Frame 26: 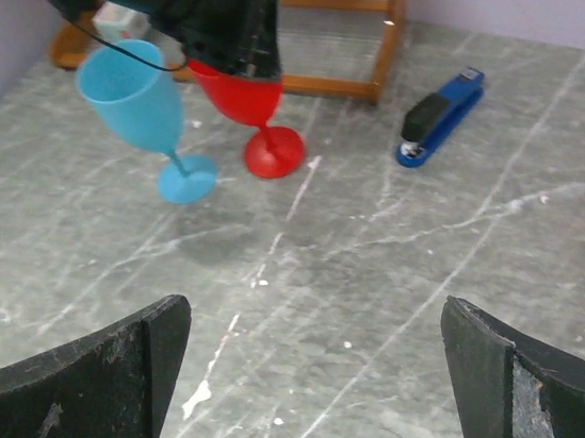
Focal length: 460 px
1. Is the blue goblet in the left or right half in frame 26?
left
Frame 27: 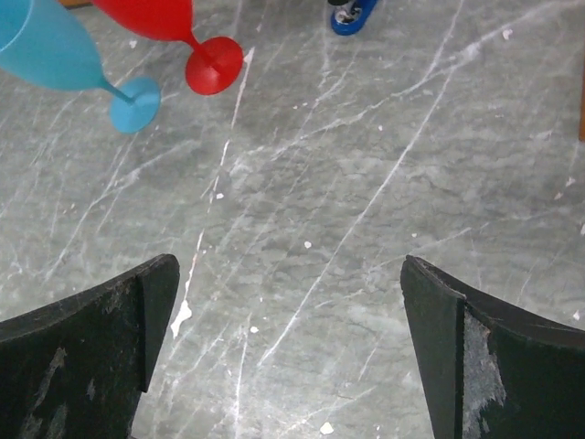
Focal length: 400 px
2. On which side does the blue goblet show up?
left
